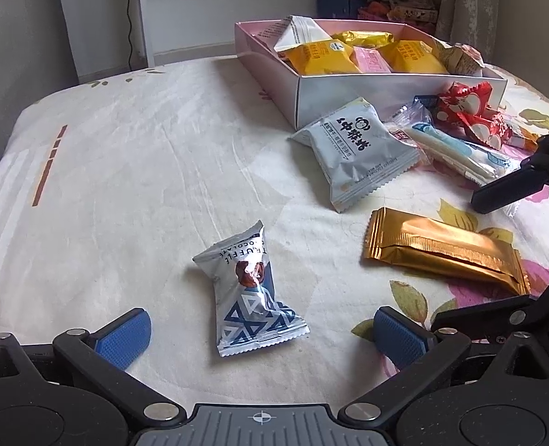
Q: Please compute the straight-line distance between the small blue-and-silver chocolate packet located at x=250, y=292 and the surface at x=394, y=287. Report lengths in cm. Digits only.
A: 7.6
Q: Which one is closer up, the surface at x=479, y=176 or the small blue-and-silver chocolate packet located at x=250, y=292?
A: small blue-and-silver chocolate packet located at x=250, y=292
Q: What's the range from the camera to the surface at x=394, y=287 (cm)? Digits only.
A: 16.8
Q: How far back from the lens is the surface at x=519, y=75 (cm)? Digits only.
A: 81.3
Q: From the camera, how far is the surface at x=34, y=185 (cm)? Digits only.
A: 21.4
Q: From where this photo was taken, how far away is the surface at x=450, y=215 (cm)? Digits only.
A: 20.5
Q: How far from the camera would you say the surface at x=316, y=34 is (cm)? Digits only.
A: 33.6
